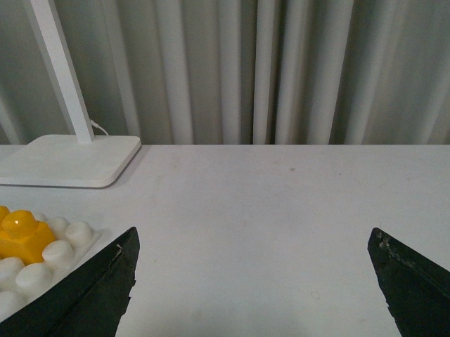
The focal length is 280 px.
**How far ahead of the fingertips is the yellow block at pixel x=25, y=236, measured along the gripper's pointing direction? No need to be exact.**
13 centimetres

**Which direction, left or right, aligns the end effector with the yellow block at pixel x=25, y=236?**
left

**In the wrist-mounted camera's frame, is an up or a down shift needed to point at the yellow block at pixel x=25, y=236?**
down

